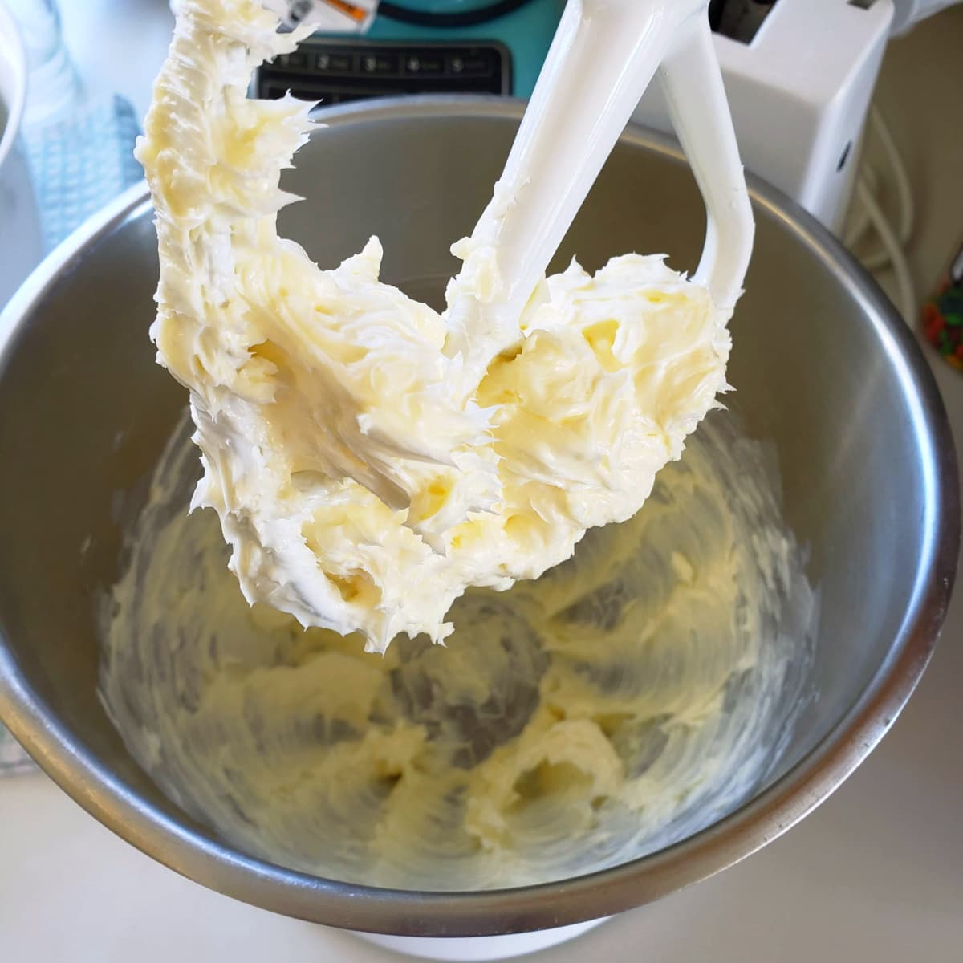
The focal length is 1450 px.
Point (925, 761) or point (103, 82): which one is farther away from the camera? point (103, 82)
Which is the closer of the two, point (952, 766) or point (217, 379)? point (217, 379)
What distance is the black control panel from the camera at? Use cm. around 54.3cm
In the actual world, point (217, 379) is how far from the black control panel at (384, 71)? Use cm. around 23.9cm
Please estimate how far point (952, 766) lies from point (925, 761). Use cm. around 0.9cm
